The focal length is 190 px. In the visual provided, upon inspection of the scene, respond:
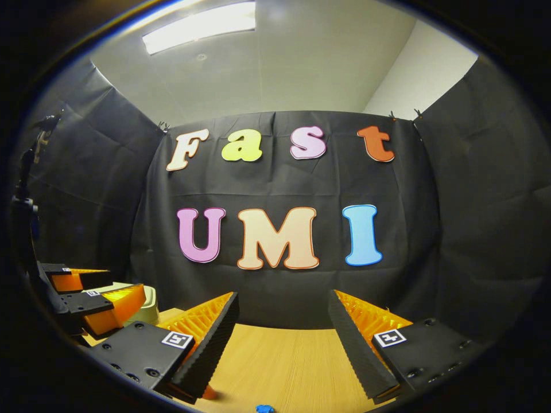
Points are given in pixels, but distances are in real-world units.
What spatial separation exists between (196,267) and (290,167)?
675mm

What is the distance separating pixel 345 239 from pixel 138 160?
1.180m

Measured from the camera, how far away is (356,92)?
6.489 feet

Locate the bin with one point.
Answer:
(147, 304)

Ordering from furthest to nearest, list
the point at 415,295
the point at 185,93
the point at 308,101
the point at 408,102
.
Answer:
the point at 308,101
the point at 185,93
the point at 408,102
the point at 415,295

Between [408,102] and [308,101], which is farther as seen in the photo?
[308,101]

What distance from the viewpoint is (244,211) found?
0.800 m

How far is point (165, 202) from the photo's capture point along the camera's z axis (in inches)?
33.86

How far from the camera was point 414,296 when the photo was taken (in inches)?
21.86

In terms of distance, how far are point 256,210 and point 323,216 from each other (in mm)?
279

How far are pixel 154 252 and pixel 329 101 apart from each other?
9.186 feet

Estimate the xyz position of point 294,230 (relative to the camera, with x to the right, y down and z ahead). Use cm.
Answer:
(7.6, 10.7, 73.6)

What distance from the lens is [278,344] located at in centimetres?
48.9

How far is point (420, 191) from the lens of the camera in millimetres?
696

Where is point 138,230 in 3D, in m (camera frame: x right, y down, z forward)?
(-0.741, 0.126, 0.818)

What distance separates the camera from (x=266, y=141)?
0.968m

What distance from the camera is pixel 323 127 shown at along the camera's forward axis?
0.968 metres

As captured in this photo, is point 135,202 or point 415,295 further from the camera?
point 135,202
